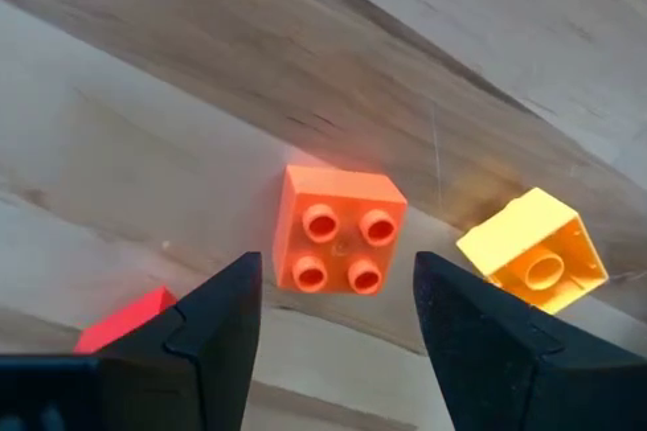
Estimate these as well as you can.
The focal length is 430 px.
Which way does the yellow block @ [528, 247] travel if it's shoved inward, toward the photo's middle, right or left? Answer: left
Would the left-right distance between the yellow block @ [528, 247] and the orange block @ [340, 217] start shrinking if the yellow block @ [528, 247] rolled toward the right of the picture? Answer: no
